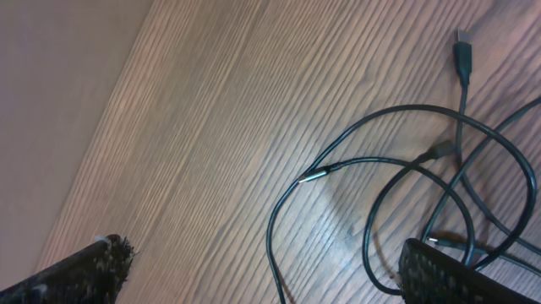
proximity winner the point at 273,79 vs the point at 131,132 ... the point at 273,79
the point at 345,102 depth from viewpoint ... 27.2 centimeters
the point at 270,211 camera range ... 29.5 centimeters
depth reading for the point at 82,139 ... 40.2 centimeters
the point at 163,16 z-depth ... 37.0 centimeters
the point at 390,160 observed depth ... 25.1 centimeters
